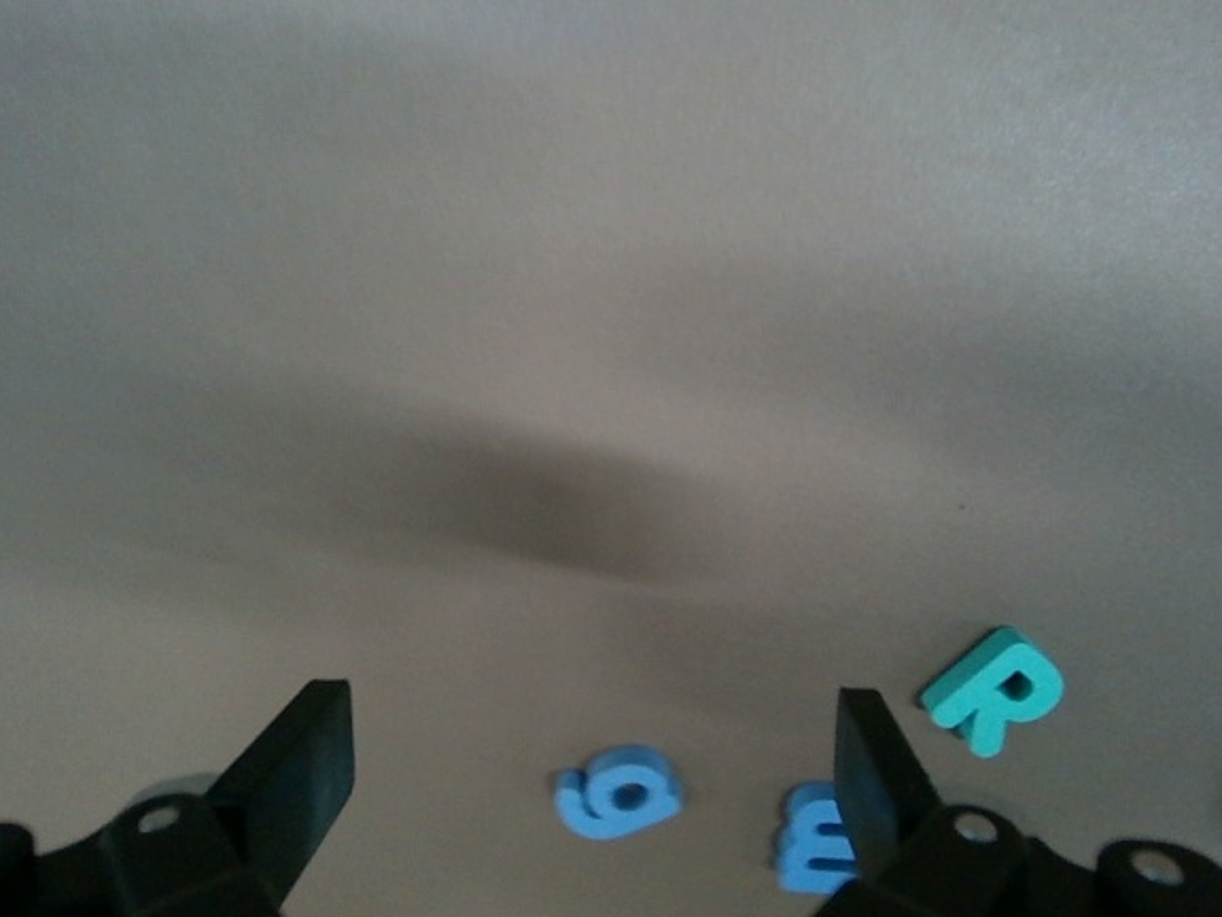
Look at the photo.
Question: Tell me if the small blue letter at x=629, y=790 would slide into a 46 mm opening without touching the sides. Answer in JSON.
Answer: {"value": true}

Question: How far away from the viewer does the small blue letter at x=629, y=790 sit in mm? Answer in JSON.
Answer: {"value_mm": 242}

